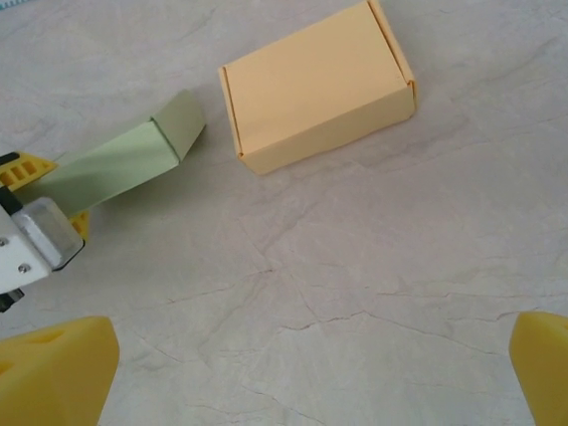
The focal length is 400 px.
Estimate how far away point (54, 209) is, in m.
0.250
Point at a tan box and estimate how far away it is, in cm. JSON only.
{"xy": [336, 81], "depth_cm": 31.8}
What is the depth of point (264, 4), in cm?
43.7
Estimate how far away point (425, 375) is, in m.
0.266
